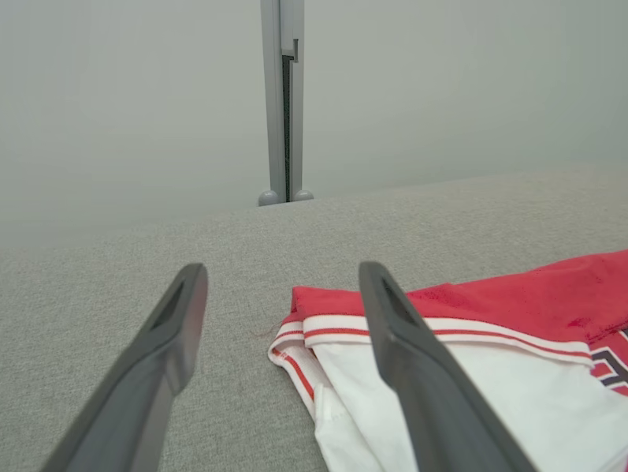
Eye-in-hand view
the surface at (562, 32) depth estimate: 0.703 m
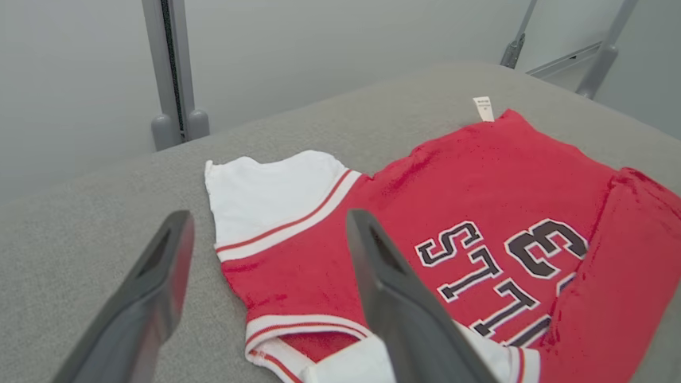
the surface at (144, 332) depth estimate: 0.068 m
